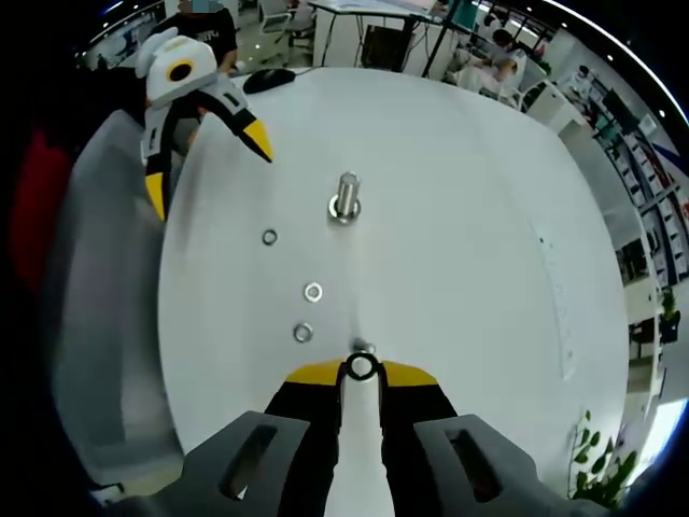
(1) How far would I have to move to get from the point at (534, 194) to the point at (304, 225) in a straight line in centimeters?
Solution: 45.4 centimeters
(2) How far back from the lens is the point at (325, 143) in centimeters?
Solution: 29.7 centimeters
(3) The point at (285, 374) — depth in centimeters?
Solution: 20.0 centimeters
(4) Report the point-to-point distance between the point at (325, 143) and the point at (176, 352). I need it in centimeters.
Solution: 33.5 centimeters
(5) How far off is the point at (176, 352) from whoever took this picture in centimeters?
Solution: 18.4 centimeters
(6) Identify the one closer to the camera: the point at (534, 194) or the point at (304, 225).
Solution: the point at (304, 225)
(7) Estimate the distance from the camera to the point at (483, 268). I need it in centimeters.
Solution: 26.7 centimeters
